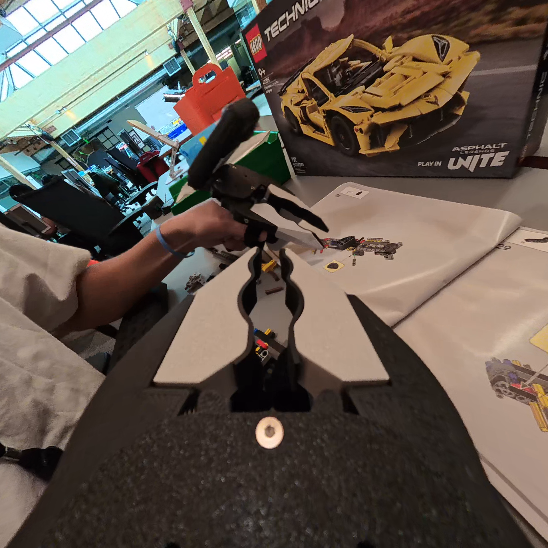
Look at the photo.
Question: The surface at 117,443: more than 5 inches from the lens or not? Answer in JSON.
Answer: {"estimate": false}

Question: Which is nearest the camera out of the surface at 246,356 and the surface at 159,170? Answer in JSON.
Answer: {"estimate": "surface at 246,356"}

Question: What's the depth to the surface at 95,269 (inches)? Answer in JSON.
Answer: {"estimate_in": 15.6}

Question: what is distance of the surface at 437,437 to the camera
Answer in inches. Answer in JSON.
Answer: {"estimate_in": 2.1}

Question: Compute the norm of the vector from the surface at 159,170 to the surface at 95,269. Answer in inches. Answer in JSON.
Answer: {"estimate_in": 116.7}

Question: Compute the depth of the surface at 281,79 in camera coordinates. Answer in inches. Answer in JSON.
Answer: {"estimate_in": 15.4}

Question: Please compute the straight-line distance between the surface at 246,356 and the surface at 281,79. Answer in inches. Answer in JSON.
Answer: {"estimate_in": 18.9}

Question: What's the distance from my viewpoint to the surface at 22,331 (inches)? Answer in JSON.
Answer: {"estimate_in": 11.2}

